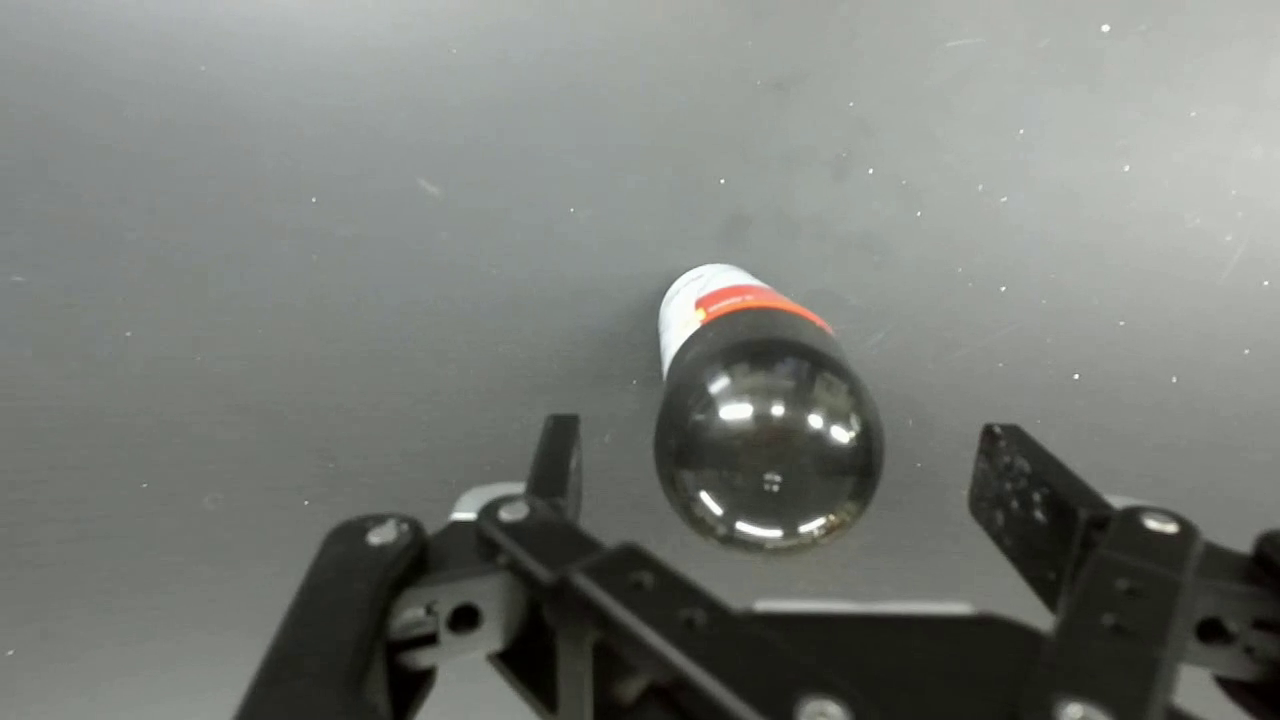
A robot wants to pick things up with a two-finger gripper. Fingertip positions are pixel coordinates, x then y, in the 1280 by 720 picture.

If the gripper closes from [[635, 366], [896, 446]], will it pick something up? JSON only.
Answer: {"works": true}

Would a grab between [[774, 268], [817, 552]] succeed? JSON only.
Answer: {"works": true}

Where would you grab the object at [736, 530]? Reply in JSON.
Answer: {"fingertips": [[624, 487], [889, 353]]}

